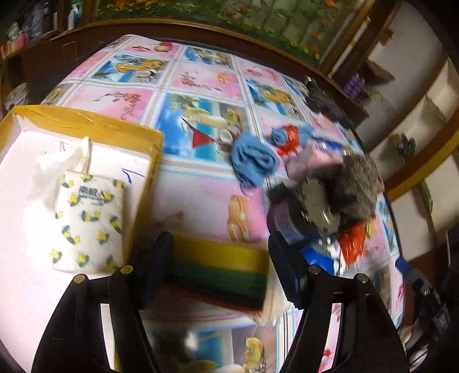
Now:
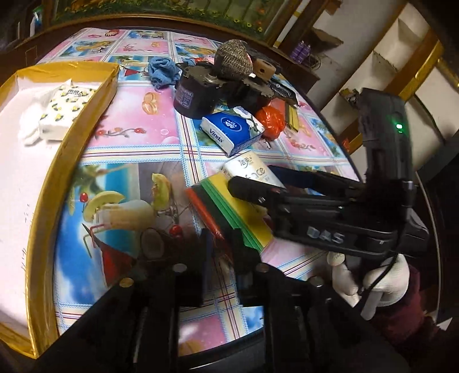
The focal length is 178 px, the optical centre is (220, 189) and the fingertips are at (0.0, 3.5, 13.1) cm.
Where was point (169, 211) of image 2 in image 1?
[259, 368]
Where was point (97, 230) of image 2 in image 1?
out of view
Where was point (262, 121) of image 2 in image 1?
[346, 257]
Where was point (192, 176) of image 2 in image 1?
[283, 331]
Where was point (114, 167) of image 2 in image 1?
[206, 336]
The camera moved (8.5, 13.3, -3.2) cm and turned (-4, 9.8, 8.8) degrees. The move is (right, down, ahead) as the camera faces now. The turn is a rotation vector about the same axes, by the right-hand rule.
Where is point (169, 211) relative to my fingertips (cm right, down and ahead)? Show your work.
Match in image 1: (259, 368)
Lens distortion: too large to triangulate
Depth by eye ≈ 14.7 cm
Right of the camera = (x − centre x) × depth / focal length = (169 − 220) × 14.7 / 178 = -4.2 cm
Down from the camera = (y − centre y) × depth / focal length = (211 − 189) × 14.7 / 178 = 1.8 cm
Offset = (right, down, depth) − fingertips = (-4.2, 1.8, 14.7) − (0.0, 3.5, 13.1) = (-4.2, -1.7, 1.6) cm
Would closing now pinch that exact spot? no
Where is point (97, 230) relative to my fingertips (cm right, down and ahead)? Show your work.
Match in image 1: out of view, so can't triangulate
Depth by eye ≈ 11.3 cm
Right of the camera ≈ -9.7 cm
Down from the camera ≈ 3.3 cm
Offset = (right, down, depth) − fingertips = (-9.7, 3.3, 11.3) − (0.0, 3.5, 13.1) = (-9.7, -0.2, -1.8) cm
Would closing now pinch that exact spot? no
